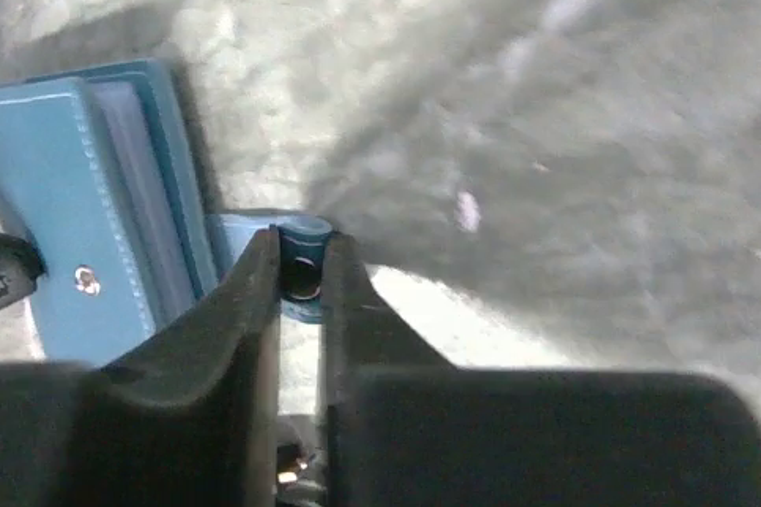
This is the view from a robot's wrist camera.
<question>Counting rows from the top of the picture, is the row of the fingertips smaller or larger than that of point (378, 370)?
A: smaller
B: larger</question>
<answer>A</answer>
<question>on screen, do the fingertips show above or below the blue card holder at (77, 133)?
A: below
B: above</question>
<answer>A</answer>
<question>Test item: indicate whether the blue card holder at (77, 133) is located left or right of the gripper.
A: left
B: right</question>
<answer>A</answer>
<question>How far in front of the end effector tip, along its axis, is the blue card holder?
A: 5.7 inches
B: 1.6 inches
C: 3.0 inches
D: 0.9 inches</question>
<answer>D</answer>
